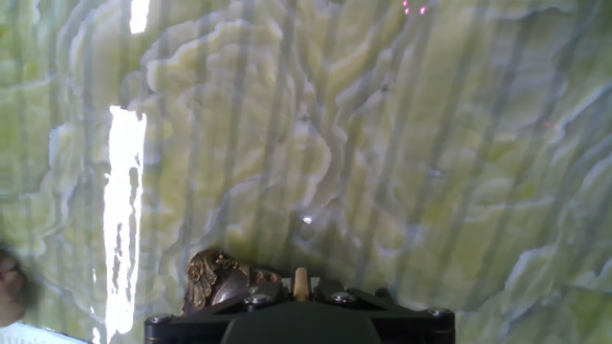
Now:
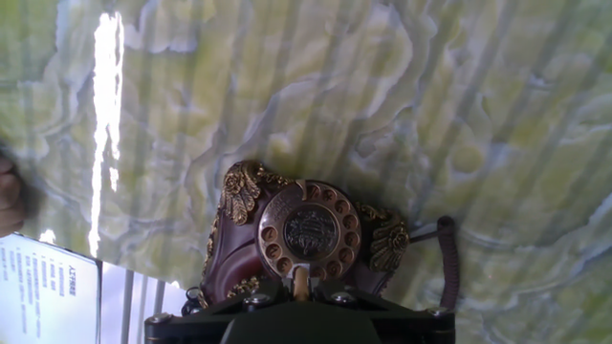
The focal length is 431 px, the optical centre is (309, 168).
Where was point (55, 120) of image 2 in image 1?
[50, 224]
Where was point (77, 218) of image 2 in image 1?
[72, 306]
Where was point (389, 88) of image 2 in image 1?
[317, 183]
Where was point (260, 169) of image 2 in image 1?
[219, 257]
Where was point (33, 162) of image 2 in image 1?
[33, 260]
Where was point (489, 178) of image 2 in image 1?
[412, 253]
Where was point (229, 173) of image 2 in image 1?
[192, 263]
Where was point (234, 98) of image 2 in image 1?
[194, 198]
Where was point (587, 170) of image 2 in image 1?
[493, 242]
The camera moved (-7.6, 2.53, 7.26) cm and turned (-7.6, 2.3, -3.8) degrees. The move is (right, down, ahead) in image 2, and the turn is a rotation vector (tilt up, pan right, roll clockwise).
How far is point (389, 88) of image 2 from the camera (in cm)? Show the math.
Same point in image 1: (317, 183)
Lens distortion: small
Corrected for the turn = (317, 183) rotated by (7.6, -2.3, 3.8) degrees = (301, 126)
Shift in x = 301 - 389 = -88 px
Pixels from centre = 301 - 309 = -8 px
Depth = (focal length * move right - pixels from centre * move ahead) / shift = (431 * (-7.6) - (-8) * 7.26) / (-88) = (-3275.6 - (-58.08)) / (-88) = -3217.52 / (-88) = 36.6 cm
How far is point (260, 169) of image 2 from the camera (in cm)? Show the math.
Same point in image 1: (219, 257)
Lens distortion: small
Corrected for the turn = (219, 257) rotated by (7.6, -2.3, 3.8) degrees = (199, 193)
Shift in x = 199 - 260 = -61 px
Pixels from centre = 199 - 309 = -110 px
Depth = (focal length * move right - pixels from centre * move ahead) / shift = (431 * (-7.6) - (-110) * 7.26) / (-61) = (-3275.6 - (-798.6)) / (-61) = -2477 / (-61) = 40.6 cm
